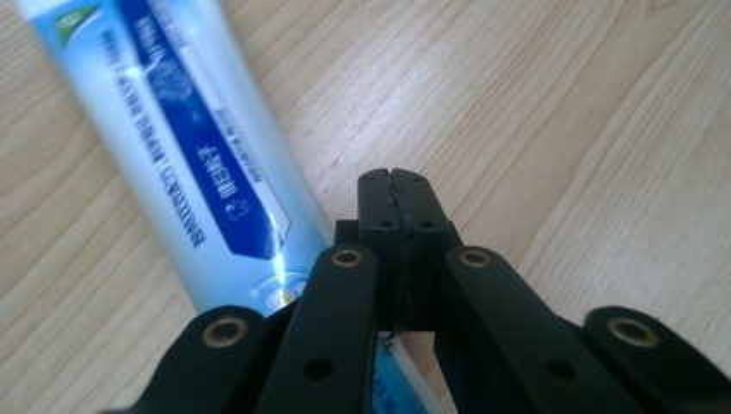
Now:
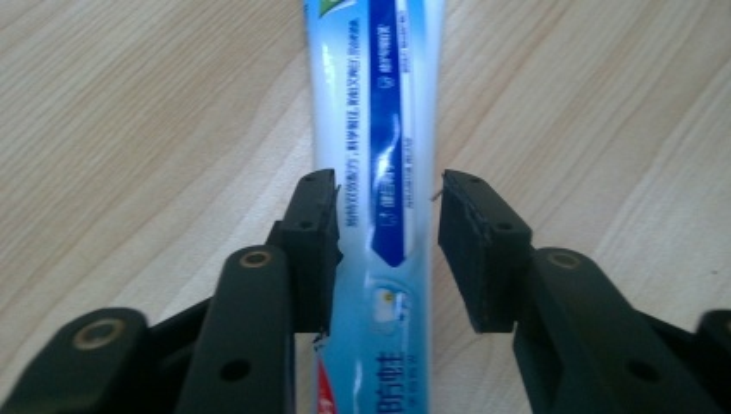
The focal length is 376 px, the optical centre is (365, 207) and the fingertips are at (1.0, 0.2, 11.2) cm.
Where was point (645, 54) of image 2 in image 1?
[556, 57]
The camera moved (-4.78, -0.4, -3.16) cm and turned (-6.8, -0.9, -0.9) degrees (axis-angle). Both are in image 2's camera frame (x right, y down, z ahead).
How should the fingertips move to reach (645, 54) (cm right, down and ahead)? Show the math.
In image 1: (556, 57)
Lens distortion: small
With the camera's turn undone = (556, 57) rotated by (6.8, 0.9, 0.9) degrees = (578, 4)
Parallax in x = 578 - 645 = -67 px
Pixels from centre = 578 - 365 = 213 px
Depth = (focal length * move right - pixels from centre * move ahead) / parallax = (376 * (-4.78) - 213 * (-3.16)) / (-67) = (-1797.28 - (-673.08)) / (-67) = -1124.2 / (-67) = 16.8 cm
Right of the camera ≈ 12.7 cm
Down from the camera ≈ -7.0 cm
From the fingertips = (right, down, depth) - fingertips = (12.7, -7.0, 16.8) - (1.0, 0.2, 11.2) = (11.7, -7.2, 5.6) cm
Is that point where the fingertips would close? no
